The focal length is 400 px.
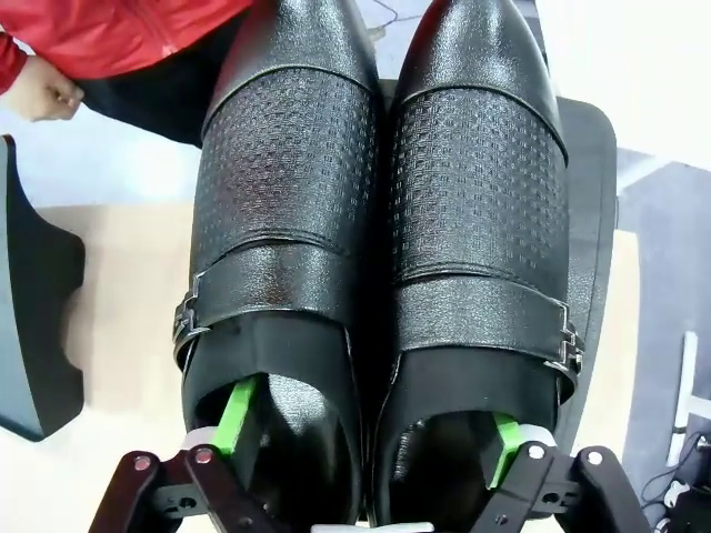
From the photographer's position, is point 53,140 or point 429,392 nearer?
point 429,392

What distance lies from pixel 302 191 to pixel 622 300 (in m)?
0.293

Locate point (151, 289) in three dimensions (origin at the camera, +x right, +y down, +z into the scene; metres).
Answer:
(-0.171, 0.012, 0.306)

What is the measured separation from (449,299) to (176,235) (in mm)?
270

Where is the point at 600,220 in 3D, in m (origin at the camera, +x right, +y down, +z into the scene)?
(0.125, -0.028, 0.180)

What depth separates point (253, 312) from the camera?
0.105m

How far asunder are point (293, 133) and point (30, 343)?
28.5 cm

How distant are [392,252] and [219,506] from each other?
3.30 inches

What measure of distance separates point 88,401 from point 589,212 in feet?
1.366

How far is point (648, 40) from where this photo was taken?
0.295 metres

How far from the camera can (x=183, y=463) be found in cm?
8.9

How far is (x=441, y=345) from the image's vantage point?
10.2 cm

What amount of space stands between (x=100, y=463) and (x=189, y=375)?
0.308 meters

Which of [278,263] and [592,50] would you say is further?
[592,50]

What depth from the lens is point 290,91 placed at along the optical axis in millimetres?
131

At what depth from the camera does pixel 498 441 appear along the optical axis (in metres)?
0.092

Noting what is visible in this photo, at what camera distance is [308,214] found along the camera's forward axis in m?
0.115

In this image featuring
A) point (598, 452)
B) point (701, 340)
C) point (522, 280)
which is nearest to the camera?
point (598, 452)

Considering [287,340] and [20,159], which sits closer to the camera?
[287,340]

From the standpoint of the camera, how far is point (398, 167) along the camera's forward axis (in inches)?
5.02

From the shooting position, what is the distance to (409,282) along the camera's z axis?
11.3 cm

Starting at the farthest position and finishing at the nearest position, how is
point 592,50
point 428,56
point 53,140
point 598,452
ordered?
point 53,140 > point 592,50 > point 428,56 > point 598,452

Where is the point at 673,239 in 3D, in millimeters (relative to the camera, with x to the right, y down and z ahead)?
(1033, -114, 1019)
